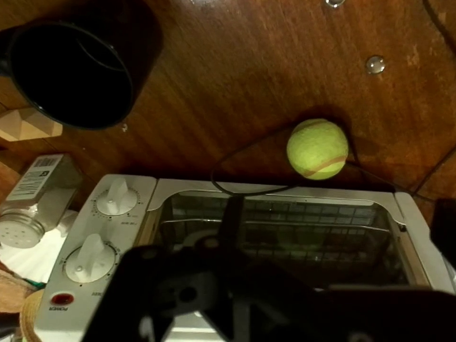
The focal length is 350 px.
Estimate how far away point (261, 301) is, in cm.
8.5
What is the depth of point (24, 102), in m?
0.358
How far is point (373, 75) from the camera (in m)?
0.347
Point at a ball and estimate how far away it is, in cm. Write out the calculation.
Pixel: (318, 146)
Edges: (305, 177), (330, 122)
Apparent size = √((330 − 305)² + (177 − 122)²) = 60 px
Real size ≈ 6.1 cm
Depth = focal length × real size ÷ apparent size = 350 × 6.1 ÷ 60 = 35.6 cm
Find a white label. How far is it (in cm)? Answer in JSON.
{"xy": [31, 183], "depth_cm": 36.1}
